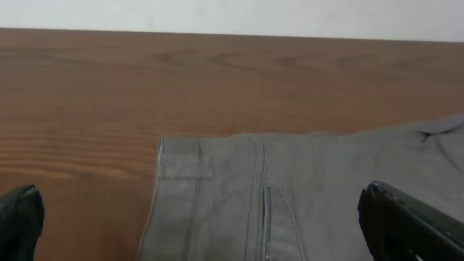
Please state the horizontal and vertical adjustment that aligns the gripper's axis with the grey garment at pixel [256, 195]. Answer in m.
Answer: right by 0.049 metres / down by 0.154 metres
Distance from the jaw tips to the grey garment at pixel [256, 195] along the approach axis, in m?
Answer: 0.157 metres
